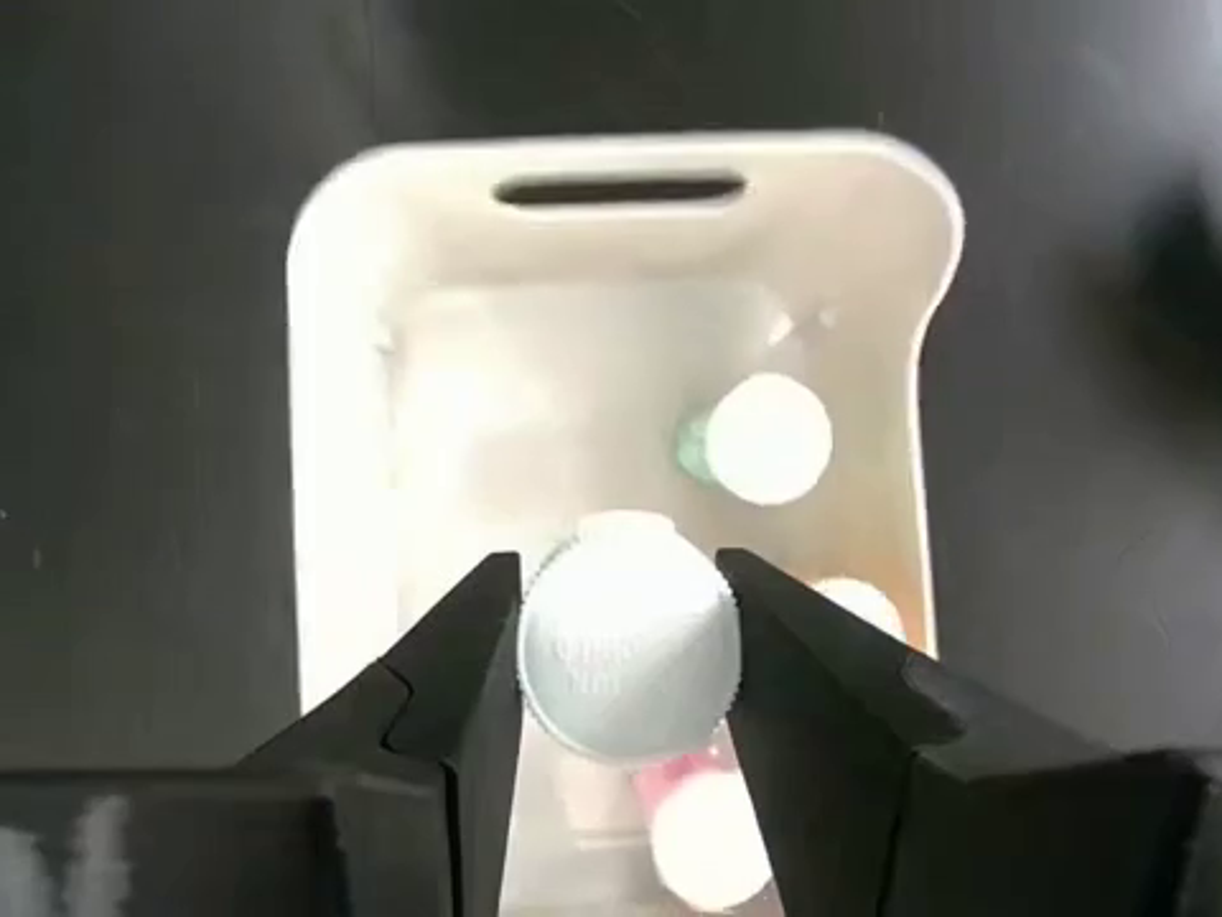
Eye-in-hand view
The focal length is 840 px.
The physical width of the white cap at (767, 421) comes out to 2.9 cm.
